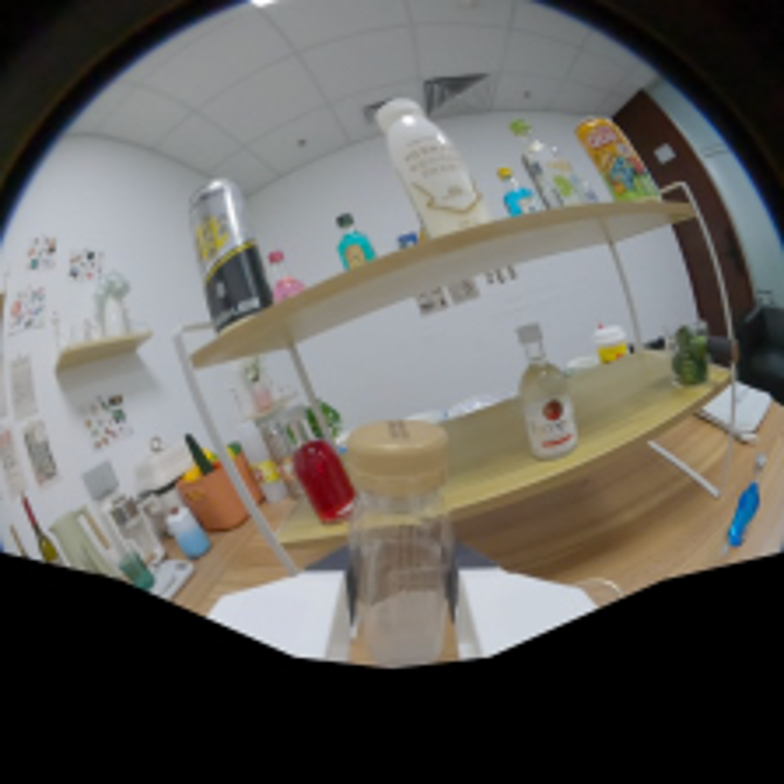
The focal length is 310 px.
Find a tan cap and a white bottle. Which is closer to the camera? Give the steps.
Tan cap: pixel (386, 460), depth ≈ 8.5 cm
White bottle: pixel (442, 190), depth ≈ 17.1 cm
Depths: 8.5 < 17.1
Closer: tan cap
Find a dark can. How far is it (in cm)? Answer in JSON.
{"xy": [225, 250], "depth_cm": 18.8}
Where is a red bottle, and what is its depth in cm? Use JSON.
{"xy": [320, 470], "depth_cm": 22.4}
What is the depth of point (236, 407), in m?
1.324
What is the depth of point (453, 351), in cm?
200.4
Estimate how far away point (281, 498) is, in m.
0.722
